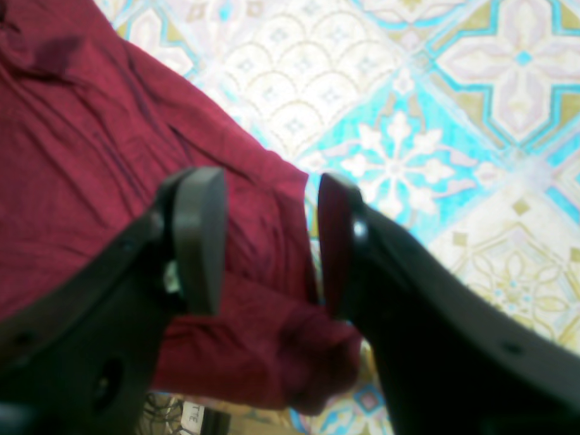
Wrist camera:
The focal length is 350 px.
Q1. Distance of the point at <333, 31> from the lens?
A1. The distance between the lens and the point at <333, 31> is 8.8 inches.

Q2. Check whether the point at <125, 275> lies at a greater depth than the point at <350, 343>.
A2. No.

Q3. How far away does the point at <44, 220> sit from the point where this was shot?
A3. The estimated depth of the point at <44, 220> from the camera is 9.3 inches.

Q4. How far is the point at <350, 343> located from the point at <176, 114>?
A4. As the crow flies, the point at <350, 343> to the point at <176, 114> is 7.0 inches.

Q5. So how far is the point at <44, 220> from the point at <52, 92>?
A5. Measured point to point, the point at <44, 220> and the point at <52, 92> are 3.8 inches apart.

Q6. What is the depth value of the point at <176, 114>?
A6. The point at <176, 114> appears at a camera distance of 9.0 inches.

